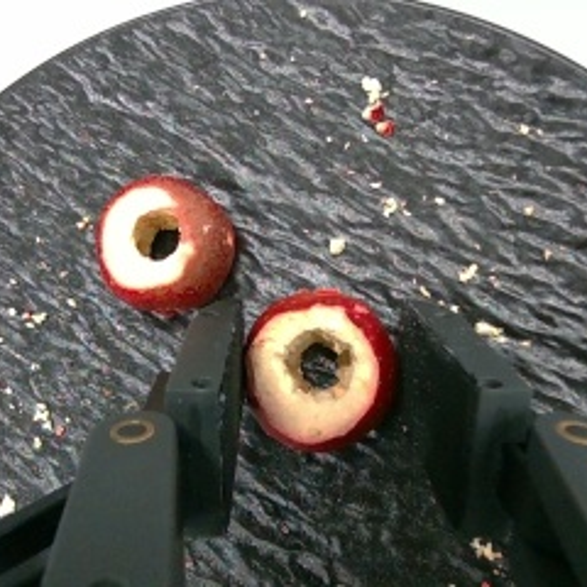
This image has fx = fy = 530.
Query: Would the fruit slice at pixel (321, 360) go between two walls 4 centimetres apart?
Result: yes
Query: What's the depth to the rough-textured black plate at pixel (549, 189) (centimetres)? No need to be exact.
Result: 11
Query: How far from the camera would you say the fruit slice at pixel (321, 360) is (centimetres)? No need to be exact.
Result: 9
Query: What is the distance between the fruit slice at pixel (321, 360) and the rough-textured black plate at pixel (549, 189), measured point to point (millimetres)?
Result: 59
